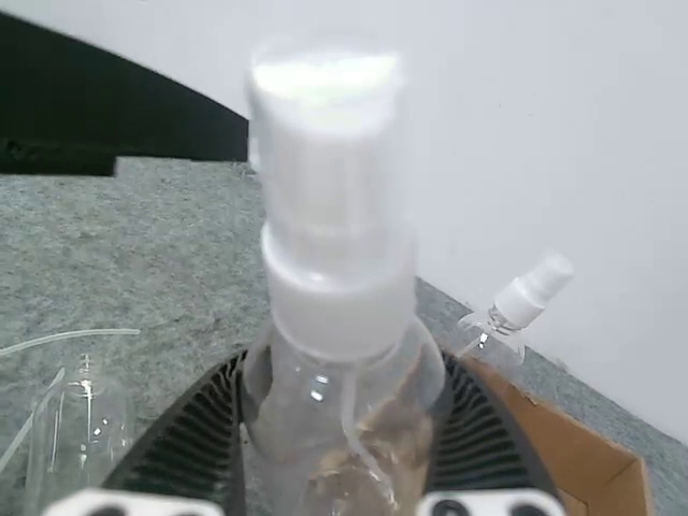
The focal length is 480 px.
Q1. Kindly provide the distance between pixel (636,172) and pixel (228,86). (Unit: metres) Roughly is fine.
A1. 0.41 metres

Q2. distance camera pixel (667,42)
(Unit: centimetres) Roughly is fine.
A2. It's about 34 centimetres away.

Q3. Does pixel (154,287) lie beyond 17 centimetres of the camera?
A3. Yes.

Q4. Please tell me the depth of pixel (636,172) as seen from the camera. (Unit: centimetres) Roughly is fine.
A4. The depth is 37 centimetres.

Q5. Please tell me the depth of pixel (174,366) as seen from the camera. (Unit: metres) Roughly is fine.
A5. The depth is 0.29 metres.

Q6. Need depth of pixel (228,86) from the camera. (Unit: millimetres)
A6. Around 543 millimetres.

